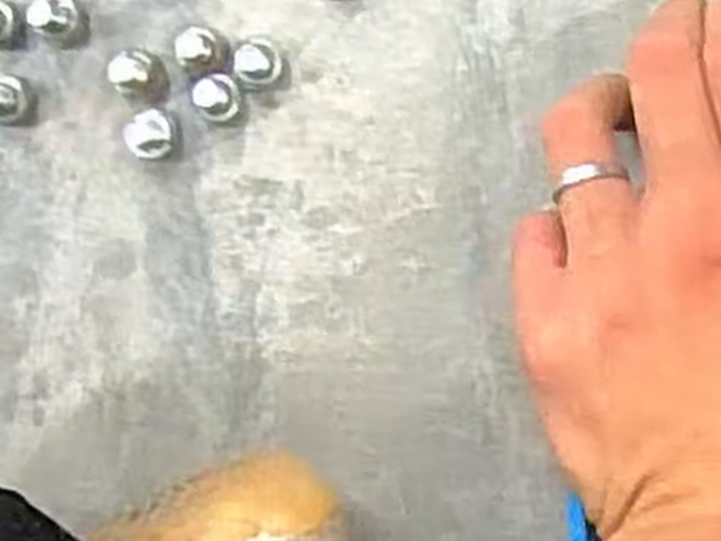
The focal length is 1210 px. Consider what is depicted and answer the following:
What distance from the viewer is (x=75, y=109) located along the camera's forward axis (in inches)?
13.94

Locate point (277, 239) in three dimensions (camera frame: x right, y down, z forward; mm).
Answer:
(-24, -9, 347)

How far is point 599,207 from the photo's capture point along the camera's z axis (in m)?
0.282

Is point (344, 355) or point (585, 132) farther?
point (344, 355)

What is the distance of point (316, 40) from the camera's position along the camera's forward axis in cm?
34.0

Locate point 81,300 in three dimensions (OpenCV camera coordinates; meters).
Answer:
(-0.081, 0.009, 0.357)

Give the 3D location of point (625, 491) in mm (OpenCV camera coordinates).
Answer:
(63, 53, 289)

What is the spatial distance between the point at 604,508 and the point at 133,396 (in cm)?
14.1

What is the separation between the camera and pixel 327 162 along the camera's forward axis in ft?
1.122

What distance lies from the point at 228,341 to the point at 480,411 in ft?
0.245

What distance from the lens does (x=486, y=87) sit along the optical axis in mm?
333

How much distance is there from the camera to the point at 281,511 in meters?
0.274

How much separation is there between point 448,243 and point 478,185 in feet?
0.060

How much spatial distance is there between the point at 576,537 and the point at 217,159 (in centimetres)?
14.4

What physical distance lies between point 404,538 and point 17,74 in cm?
17.4

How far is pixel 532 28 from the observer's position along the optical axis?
329 millimetres

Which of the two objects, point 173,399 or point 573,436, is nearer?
point 573,436

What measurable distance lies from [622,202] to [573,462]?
6.4cm

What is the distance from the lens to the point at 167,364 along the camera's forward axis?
1.160 ft

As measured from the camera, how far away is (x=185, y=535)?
268mm
